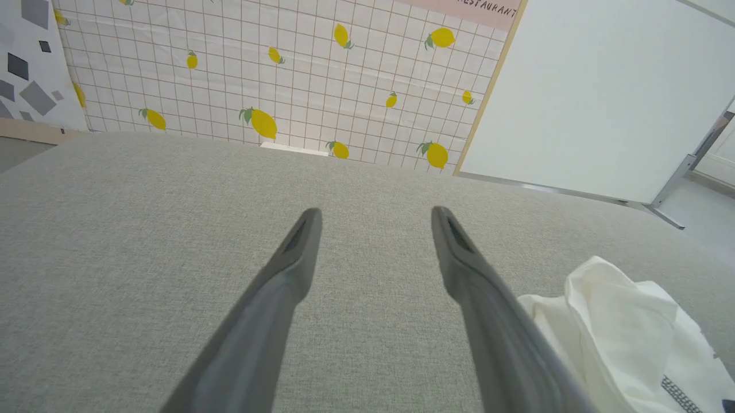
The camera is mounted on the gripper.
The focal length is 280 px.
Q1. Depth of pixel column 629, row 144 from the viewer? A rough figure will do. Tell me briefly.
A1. Looks like 1.17 metres.

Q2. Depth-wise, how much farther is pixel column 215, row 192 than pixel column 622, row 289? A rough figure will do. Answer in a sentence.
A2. That's about 0.12 metres.

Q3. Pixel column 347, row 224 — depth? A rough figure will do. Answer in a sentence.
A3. I'd say 0.31 metres.

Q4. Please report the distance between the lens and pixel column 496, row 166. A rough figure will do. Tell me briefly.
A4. 1.21 metres.

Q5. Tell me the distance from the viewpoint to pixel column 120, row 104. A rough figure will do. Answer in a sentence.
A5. I'd estimate 0.88 metres.

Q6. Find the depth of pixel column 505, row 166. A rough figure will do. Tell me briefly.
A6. Approximately 1.21 metres.

